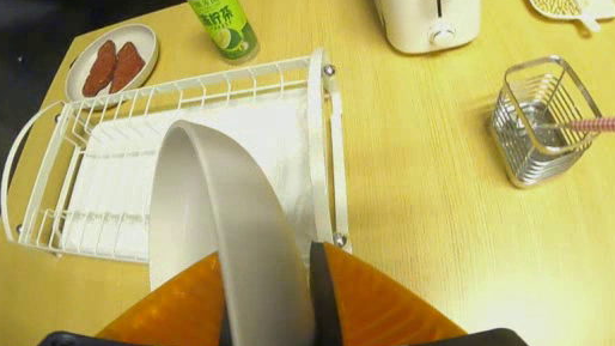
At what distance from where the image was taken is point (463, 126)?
405 mm

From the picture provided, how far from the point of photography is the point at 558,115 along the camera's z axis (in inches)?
13.17

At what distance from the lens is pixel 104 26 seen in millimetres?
764

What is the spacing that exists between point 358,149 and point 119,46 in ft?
1.700

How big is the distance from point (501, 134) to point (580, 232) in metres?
0.145

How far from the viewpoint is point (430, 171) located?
1.299 feet

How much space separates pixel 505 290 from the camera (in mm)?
319

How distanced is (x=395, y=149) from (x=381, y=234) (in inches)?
4.24

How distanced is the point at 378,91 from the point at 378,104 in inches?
0.88

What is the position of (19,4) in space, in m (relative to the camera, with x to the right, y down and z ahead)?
(-0.684, -0.415, 0.655)

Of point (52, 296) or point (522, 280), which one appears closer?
point (522, 280)

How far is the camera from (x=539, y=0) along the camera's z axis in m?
0.421

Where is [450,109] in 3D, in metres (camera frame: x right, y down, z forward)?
(0.163, -0.076, 0.418)

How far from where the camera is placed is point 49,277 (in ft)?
1.517

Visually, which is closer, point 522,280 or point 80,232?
point 522,280

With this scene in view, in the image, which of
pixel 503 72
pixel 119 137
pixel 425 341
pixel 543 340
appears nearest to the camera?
pixel 425 341

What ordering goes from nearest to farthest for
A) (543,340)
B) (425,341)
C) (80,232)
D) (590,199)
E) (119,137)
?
(425,341) → (543,340) → (590,199) → (80,232) → (119,137)

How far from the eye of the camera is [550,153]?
289 mm

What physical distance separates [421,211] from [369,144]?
0.350ft

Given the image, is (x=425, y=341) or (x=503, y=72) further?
(x=503, y=72)

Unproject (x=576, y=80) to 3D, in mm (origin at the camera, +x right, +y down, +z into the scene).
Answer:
(246, -80, 287)

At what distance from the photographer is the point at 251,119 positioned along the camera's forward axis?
0.475m

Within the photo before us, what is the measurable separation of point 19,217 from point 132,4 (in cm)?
55.5
